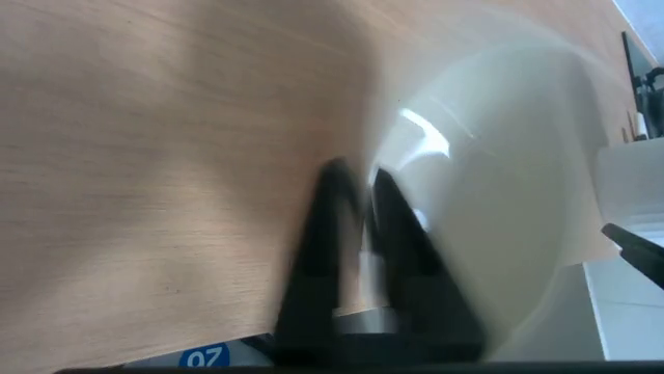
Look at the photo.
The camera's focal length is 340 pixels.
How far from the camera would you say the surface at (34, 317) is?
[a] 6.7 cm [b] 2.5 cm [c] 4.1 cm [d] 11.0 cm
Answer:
d
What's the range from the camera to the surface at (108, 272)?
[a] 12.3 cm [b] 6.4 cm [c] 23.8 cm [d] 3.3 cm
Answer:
a
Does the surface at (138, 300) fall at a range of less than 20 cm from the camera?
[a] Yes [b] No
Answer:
a
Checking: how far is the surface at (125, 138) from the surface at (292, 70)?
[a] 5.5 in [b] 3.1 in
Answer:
b
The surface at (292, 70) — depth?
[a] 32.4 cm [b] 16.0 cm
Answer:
b
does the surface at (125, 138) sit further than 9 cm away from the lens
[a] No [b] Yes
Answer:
b
